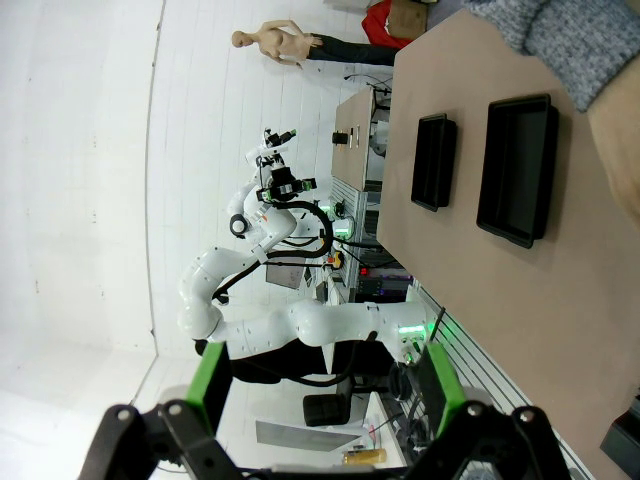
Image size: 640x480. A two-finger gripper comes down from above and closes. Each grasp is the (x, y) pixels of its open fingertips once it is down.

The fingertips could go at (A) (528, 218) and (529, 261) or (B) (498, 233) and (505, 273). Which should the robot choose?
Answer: A

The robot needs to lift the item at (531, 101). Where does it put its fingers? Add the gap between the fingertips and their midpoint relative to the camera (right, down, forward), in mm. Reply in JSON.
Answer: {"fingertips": [[504, 242], [507, 215]], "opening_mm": 40, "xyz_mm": [266, -27, 465]}

